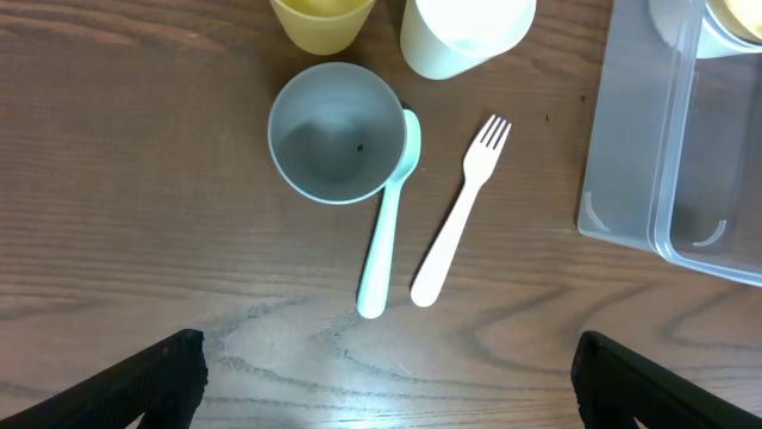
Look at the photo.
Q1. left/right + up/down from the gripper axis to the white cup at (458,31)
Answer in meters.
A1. Right 0.04 meters; up 0.07 meters

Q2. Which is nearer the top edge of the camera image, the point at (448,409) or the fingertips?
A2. The fingertips

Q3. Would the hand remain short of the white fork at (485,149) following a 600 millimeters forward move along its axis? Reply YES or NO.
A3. NO

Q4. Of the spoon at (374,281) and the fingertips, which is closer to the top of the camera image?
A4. The spoon at (374,281)

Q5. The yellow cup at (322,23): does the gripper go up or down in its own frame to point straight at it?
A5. Up

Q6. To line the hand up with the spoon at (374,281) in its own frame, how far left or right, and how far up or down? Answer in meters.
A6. Left 0.01 meters; down 0.11 meters

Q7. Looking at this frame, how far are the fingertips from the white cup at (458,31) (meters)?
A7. Approximately 0.19 meters

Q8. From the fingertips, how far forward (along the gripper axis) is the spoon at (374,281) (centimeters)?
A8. Approximately 17 centimeters

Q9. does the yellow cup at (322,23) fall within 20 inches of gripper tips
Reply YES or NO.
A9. YES

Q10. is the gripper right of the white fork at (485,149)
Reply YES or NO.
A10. NO

